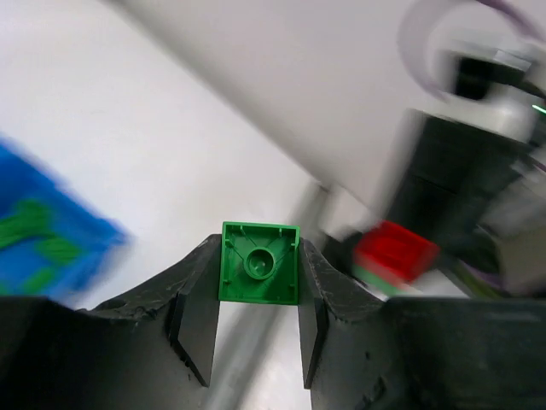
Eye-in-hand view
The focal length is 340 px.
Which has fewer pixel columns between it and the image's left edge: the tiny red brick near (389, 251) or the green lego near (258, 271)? the green lego
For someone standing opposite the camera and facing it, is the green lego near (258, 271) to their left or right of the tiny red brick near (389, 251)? right
